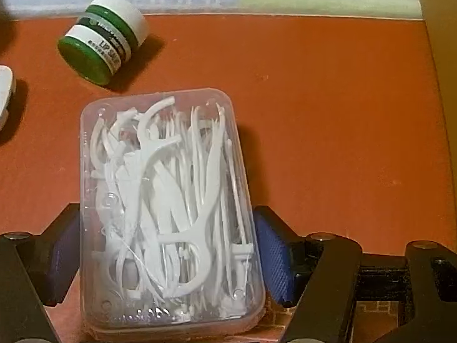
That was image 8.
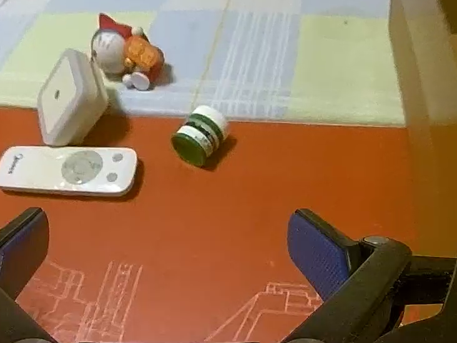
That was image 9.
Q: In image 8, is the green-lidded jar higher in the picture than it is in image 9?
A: yes
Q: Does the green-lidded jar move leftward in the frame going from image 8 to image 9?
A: no
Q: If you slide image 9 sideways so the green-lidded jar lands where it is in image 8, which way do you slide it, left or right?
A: left
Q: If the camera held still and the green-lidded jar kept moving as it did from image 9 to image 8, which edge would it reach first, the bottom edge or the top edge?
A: the top edge
